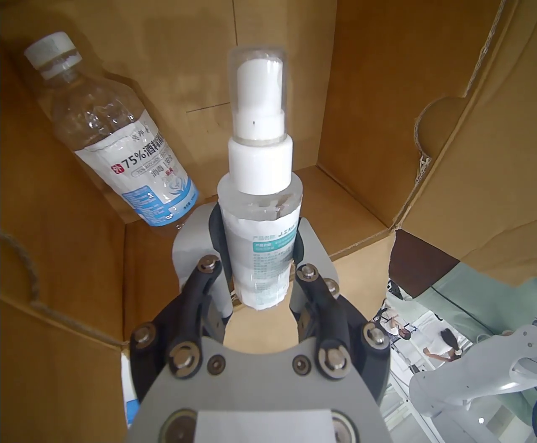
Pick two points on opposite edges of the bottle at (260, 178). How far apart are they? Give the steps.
Real size ≈ 14.0 cm
Edge pixels: (260, 48), (260, 309)
Size in pixels = 309 - 48 = 261 px
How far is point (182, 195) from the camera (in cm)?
19.8
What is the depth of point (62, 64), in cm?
11.6
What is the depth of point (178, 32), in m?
0.158
